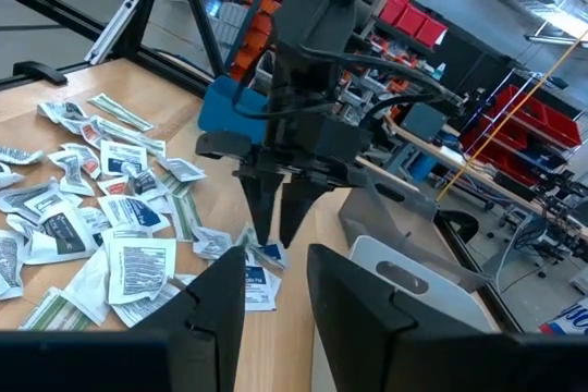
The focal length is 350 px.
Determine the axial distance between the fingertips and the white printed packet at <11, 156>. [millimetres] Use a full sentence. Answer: Only counting the approach direction, the white printed packet at <11, 156> is forward of the fingertip plane by 212 millimetres.
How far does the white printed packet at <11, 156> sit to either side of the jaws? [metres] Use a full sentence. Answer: The left/right gap between the gripper fingers and the white printed packet at <11, 156> measures 0.219 metres left.
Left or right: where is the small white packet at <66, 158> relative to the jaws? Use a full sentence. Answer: Relative to the gripper, the small white packet at <66, 158> is on the left.
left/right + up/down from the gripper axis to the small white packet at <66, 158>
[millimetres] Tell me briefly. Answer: The gripper should go 184 millimetres left and 29 millimetres down.
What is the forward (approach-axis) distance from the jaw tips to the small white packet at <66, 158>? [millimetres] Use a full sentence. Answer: The remaining forward travel before the fingers are even with the small white packet at <66, 158> is 241 millimetres.
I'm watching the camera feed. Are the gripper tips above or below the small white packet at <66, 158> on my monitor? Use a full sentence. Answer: In the photo, the gripper tips are below the small white packet at <66, 158>.
